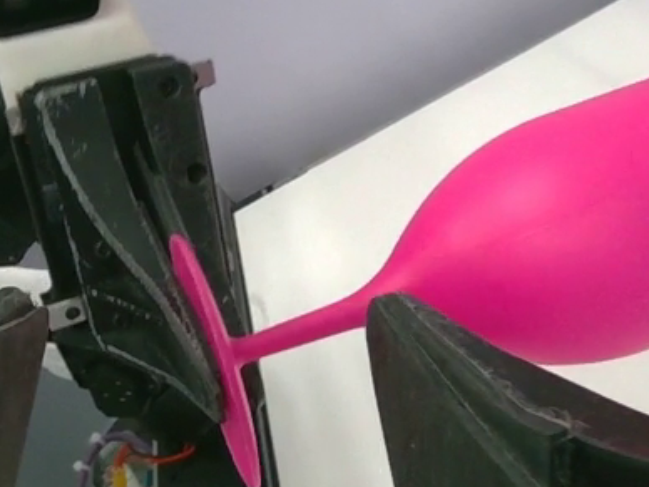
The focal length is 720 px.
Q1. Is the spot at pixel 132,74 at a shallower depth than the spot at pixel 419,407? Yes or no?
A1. No

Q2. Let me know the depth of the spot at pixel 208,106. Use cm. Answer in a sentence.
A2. The spot at pixel 208,106 appears at a camera distance of 71.2 centimetres.

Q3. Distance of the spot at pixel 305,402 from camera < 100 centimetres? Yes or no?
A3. Yes

